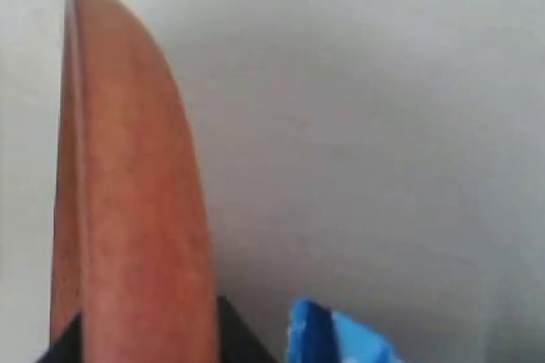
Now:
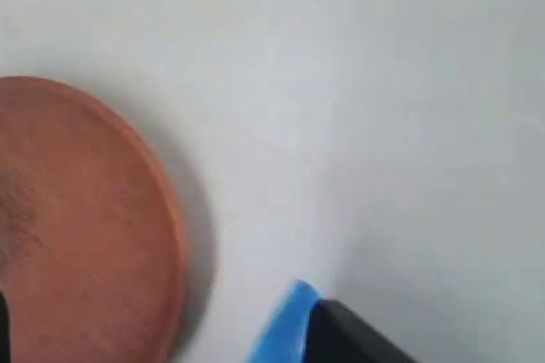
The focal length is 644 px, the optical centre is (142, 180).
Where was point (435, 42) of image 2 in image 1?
out of view
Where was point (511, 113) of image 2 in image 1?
out of view
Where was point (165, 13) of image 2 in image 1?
out of view
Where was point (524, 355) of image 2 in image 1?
out of view
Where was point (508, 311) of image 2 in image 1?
out of view
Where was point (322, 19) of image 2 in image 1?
out of view
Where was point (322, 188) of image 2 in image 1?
out of view
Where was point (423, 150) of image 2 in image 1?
out of view
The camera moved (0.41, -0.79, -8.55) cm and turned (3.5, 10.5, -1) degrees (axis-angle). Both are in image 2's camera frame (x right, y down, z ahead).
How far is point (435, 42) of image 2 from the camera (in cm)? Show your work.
Match in image 1: out of view, so can't triangulate
Estimated depth ≈ 19.7 cm
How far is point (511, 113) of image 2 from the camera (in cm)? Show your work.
Match in image 1: out of view, so can't triangulate
Estimated depth ≈ 19.1 cm
